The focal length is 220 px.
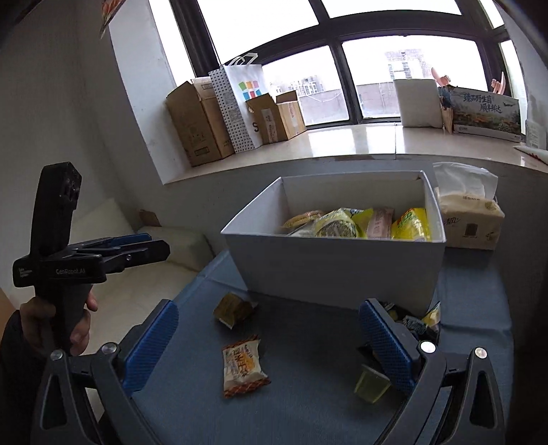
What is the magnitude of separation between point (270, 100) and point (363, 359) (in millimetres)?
863

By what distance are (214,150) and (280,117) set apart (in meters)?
0.314

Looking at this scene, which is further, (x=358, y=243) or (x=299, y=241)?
(x=299, y=241)

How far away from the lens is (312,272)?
0.874ft

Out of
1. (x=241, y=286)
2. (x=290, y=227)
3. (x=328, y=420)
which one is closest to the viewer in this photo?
(x=328, y=420)

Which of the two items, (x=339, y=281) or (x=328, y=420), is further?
(x=339, y=281)

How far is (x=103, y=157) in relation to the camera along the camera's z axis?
1013mm

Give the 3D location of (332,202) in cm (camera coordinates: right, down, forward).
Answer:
(11.6, -4.0, 42.4)

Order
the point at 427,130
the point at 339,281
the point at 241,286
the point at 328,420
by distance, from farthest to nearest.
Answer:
the point at 427,130
the point at 241,286
the point at 339,281
the point at 328,420

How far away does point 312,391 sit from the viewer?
0.611 ft

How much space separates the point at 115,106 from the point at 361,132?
1.109 meters

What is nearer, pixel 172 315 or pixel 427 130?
pixel 172 315

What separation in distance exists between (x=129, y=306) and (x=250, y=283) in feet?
2.755

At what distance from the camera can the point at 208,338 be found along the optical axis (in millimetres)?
289

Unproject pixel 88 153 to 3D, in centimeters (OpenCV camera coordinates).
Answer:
(-110.4, -44.6, 92.1)

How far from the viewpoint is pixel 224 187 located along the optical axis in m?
0.704

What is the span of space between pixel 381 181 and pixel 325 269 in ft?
0.693

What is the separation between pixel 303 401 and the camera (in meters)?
0.178

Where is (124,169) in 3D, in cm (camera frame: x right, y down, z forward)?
(-85.9, -32.3, 103.6)

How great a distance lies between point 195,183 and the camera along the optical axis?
2.535ft

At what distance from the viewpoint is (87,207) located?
934mm

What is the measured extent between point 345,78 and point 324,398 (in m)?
1.059

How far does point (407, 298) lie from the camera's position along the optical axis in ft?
0.709
